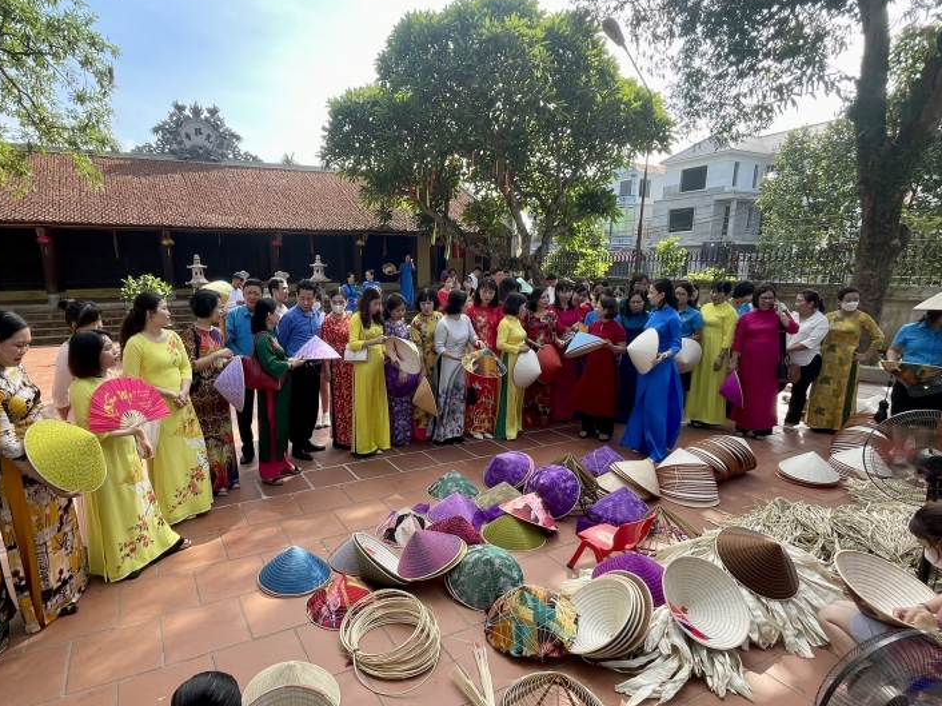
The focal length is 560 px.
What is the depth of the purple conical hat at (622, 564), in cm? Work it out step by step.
Edges: (594, 568), (665, 601)
True size ~ 40.0 cm
Apparent size = sqrt((665 - 594)**2 + (601 - 568)**2) = 78 px
Distance from the camera = focal length * true size / apparent size = 560 * 40.0 / 78 = 287.2 cm
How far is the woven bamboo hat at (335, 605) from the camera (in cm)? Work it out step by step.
Edges: (354, 578), (315, 624)
True size ~ 31.2 cm
Apparent size = sqrt((354 - 315)**2 + (624 - 578)**2) = 60 px
Distance from the camera = focal length * true size / apparent size = 560 * 31.2 / 60 = 291.2 cm
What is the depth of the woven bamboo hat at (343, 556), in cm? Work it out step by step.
Edges: (350, 536), (350, 576)
True size ~ 23.4 cm
Apparent size = 576 - 536 = 40 px
Distance from the camera = focal length * true size / apparent size = 560 * 23.4 / 40 = 327.6 cm
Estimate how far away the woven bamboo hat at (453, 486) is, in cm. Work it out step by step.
Edges: (427, 492), (479, 490)
True size ~ 37.8 cm
Apparent size = sqrt((479 - 427)**2 + (492 - 490)**2) = 52 px
Distance from the camera = focal length * true size / apparent size = 560 * 37.8 / 52 = 407.1 cm
